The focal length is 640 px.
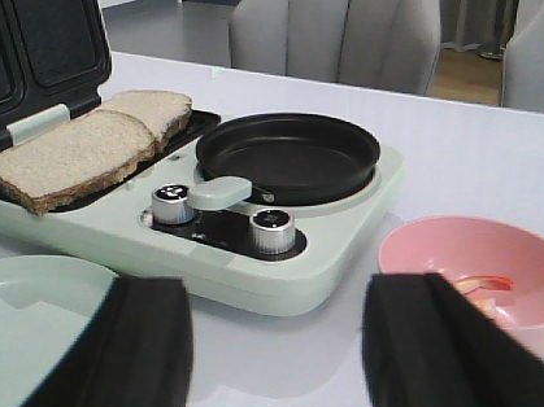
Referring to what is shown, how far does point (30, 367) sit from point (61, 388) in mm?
387

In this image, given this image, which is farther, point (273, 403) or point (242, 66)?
point (242, 66)

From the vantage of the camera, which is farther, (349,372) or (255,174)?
(255,174)

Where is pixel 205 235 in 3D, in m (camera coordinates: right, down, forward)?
(-0.048, 0.023, 0.468)

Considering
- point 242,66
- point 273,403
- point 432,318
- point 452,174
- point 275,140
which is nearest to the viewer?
point 432,318

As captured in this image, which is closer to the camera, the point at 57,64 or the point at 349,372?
the point at 349,372

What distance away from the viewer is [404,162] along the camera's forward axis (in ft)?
1.91

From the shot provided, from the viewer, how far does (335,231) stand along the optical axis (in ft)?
1.55

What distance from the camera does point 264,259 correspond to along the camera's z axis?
438mm

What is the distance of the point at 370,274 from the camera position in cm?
52.6

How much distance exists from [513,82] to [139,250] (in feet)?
3.01

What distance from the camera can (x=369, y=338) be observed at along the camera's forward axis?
0.323 ft

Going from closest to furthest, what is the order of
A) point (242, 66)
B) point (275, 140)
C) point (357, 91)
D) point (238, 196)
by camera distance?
point (238, 196), point (275, 140), point (357, 91), point (242, 66)

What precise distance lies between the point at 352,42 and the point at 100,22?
79.0cm

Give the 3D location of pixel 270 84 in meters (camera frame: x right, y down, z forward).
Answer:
(-0.002, -0.183, 0.975)

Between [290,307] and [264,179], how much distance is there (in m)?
0.15

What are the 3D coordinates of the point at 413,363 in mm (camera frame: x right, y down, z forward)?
(17, 20, 81)

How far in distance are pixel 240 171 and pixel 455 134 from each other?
344mm

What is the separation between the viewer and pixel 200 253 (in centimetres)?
44.7

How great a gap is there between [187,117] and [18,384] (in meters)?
0.34

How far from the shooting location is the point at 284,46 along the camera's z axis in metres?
1.45

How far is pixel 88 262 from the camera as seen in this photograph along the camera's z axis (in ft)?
1.64

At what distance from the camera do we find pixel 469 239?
48.8cm
